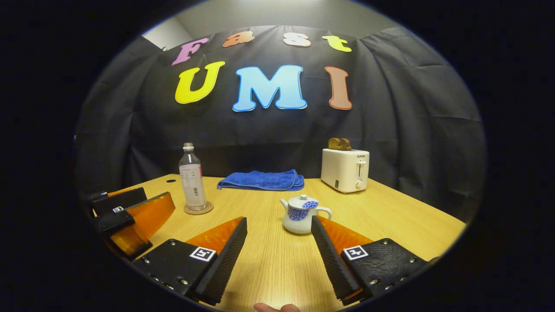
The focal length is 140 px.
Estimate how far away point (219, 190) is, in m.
0.495
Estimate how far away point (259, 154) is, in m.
0.646
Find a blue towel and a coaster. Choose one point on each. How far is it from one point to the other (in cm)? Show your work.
Blue towel: at (282, 181), depth ≈ 54.5 cm
Coaster: at (209, 208), depth ≈ 32.9 cm
Gap across the image ≈ 21.7 cm
Depth gap = 54.5 - 32.9 = 21.6 cm
Straight-line distance = sqrt(gap across the image^2 + depth gap^2) = sqrt(21.7^2 + 21.6^2) = 30.6 cm
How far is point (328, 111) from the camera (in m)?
0.626
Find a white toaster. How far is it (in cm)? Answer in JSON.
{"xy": [345, 164], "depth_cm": 42.8}
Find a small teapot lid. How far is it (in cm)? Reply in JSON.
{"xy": [301, 202], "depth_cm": 24.5}
